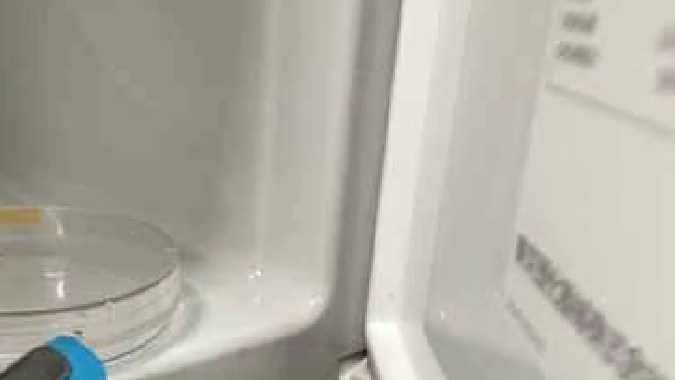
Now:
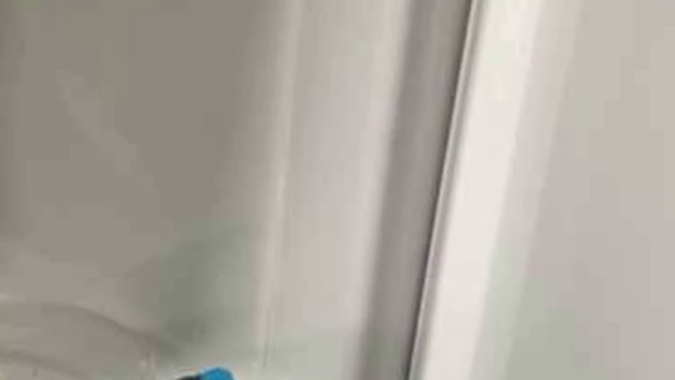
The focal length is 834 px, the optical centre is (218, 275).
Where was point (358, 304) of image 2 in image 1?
[334, 198]
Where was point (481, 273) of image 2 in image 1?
[420, 164]
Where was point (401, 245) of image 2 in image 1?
[365, 149]
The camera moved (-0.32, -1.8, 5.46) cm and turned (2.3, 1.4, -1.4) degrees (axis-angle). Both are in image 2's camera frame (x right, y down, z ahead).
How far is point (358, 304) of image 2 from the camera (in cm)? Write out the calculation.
Match in image 1: (334, 198)
Lens distortion: small
Corrected for the turn = (334, 198) rotated by (-2.3, -1.4, 1.4) degrees = (314, 234)
Shift in y = 234 - 304 = -70 px
Pixels from centre = 234 - 275 = -41 px
Depth = (focal length × move down - pixels from centre × move ahead) / shift = (834 × (-1.8) - (-41) × 5.46) / (-70) = (-1501.2 - (-223.86)) / (-70) = -1277.34 / (-70) = 18.2 cm
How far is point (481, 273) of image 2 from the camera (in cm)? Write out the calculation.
Match in image 1: (420, 164)
Lens distortion: small
Corrected for the turn = (420, 164) rotated by (-2.3, -1.4, 1.4) degrees = (400, 203)
Shift in x = 400 - 481 = -81 px
Pixels from centre = 400 - 218 = 182 px
Depth = (focal length × move right - pixels from centre × move ahead) / shift = (834 × (-0.32) - 182 × 5.46) / (-81) = (-266.88 - 993.72) / (-81) = -1260.6 / (-81) = 15.6 cm
